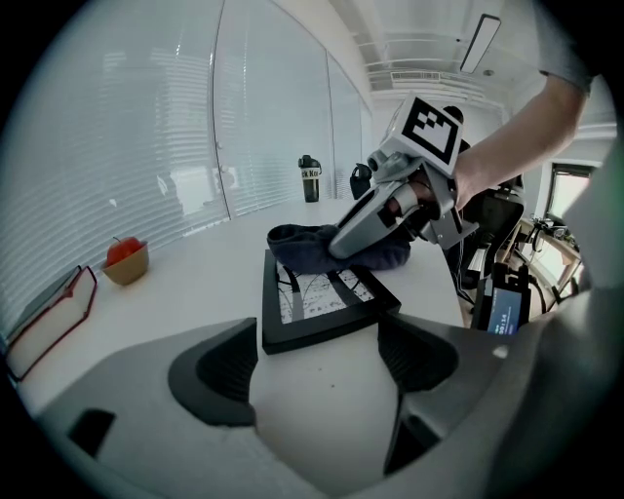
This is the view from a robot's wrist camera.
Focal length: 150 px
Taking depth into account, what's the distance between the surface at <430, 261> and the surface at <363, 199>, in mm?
145
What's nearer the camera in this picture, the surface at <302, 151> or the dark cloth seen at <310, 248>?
dark cloth seen at <310, 248>
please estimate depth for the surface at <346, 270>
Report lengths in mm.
176
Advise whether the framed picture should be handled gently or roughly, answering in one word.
Gently
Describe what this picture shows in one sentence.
A person's hand works a gripper with a black-and-white marker on it, holding a dark cloth over a black-framed picture on a white table, with a book, a small bowl holding a red fruit, and a bottle nearby.
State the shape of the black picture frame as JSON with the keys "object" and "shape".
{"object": "black picture frame", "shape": "rectangular"}
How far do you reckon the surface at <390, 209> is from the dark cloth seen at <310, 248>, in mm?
92
